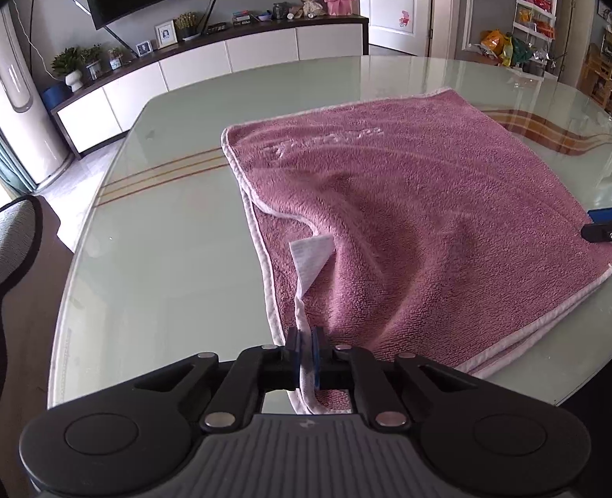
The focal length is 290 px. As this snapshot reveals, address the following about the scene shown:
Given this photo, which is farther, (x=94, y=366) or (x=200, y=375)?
(x=94, y=366)

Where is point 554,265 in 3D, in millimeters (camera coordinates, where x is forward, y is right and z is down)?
(172, 199, 9)

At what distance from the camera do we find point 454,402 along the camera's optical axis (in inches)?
2.30

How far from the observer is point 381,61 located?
1.597ft

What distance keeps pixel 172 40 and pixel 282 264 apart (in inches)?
72.83

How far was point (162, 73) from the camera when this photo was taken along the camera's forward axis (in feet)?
4.06

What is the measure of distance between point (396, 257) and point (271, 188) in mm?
113

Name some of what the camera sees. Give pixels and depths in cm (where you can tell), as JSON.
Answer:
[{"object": "white sideboard", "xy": [234, 61], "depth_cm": 130.3}, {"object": "glass table", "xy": [155, 238]}, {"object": "pink towel", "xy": [421, 213], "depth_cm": 21.3}, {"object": "white care label", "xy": [310, 259], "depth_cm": 18.0}]

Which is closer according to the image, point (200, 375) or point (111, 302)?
point (200, 375)

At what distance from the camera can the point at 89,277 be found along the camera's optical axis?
0.21 m

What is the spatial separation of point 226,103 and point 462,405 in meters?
0.46

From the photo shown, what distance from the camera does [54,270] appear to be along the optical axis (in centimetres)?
52.9

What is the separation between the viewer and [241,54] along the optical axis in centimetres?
127.9

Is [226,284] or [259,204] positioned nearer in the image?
[226,284]

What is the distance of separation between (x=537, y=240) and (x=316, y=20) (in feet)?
5.20

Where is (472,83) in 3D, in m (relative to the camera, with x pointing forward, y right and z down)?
(0.428, 0.315, -0.320)

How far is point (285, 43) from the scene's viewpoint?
128.0cm

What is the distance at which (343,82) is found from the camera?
411 millimetres
